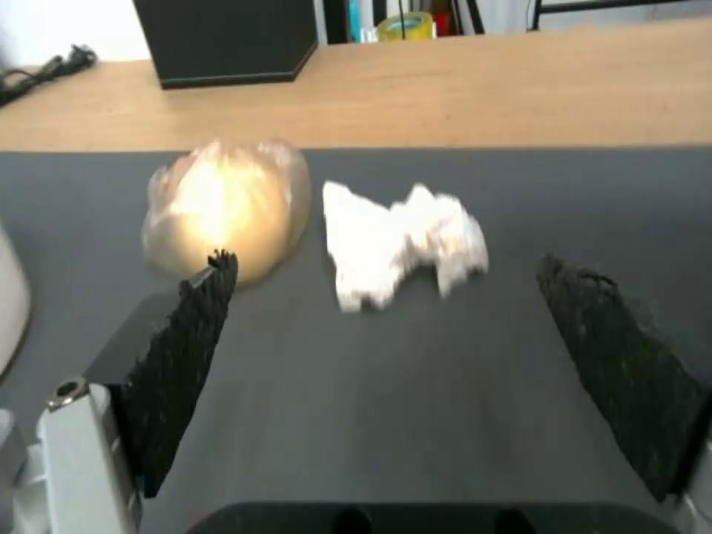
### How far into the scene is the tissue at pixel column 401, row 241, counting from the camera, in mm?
The tissue at pixel column 401, row 241 sits about 220 mm away.

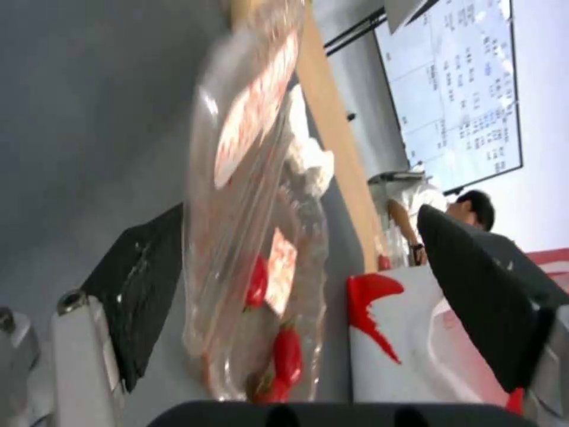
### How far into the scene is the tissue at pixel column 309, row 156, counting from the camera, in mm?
The tissue at pixel column 309, row 156 sits about 336 mm away.

